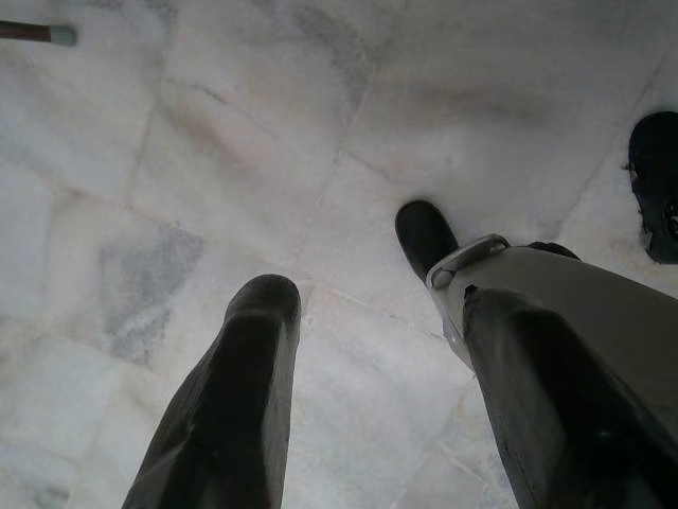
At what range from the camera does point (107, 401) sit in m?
0.736

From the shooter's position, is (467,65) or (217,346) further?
(467,65)

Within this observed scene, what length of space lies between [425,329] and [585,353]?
591mm

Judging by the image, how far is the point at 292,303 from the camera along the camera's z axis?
9.0 cm

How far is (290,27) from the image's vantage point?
22.93 inches

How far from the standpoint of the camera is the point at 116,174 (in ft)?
2.140

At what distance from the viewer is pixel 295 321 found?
0.091 metres

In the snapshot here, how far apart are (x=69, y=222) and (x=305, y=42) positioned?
1.527ft

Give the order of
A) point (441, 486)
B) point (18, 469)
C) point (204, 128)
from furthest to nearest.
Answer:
point (18, 469) → point (441, 486) → point (204, 128)

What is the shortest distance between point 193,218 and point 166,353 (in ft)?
0.766

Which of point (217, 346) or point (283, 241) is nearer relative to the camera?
point (217, 346)

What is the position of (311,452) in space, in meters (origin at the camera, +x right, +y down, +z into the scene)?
(-0.052, 0.336, 0.703)

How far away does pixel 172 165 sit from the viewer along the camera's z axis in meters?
0.640

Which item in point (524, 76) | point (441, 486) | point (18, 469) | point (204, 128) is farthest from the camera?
point (18, 469)

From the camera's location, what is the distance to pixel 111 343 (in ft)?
2.330

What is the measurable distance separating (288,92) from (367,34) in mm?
132

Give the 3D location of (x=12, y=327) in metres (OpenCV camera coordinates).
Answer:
(-0.575, 0.134, 0.730)

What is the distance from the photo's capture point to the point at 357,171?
61.0 cm

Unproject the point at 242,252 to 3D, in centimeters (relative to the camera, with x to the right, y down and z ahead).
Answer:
(-15.5, 0.4, 65.2)

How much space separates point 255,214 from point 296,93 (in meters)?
0.183

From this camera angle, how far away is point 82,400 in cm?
74.5

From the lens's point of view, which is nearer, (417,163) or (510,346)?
(510,346)

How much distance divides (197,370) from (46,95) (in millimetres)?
759
